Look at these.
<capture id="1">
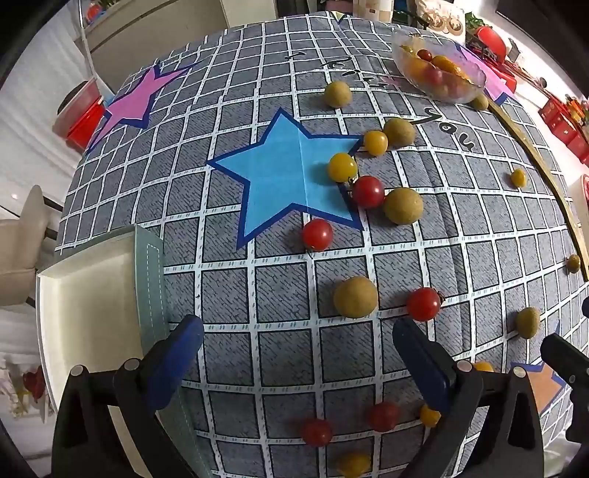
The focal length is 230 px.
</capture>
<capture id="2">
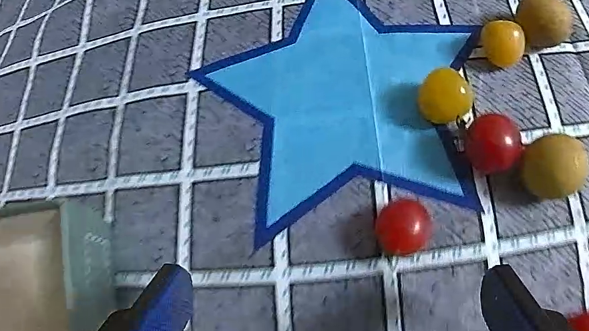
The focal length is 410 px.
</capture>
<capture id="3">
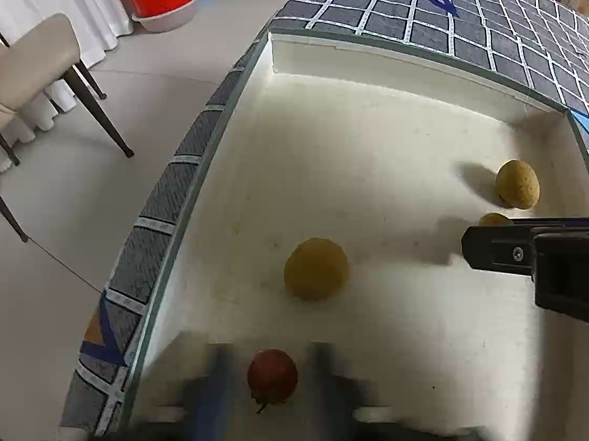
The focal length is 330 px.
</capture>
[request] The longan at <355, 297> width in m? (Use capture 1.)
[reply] Roughly 0.026 meters.
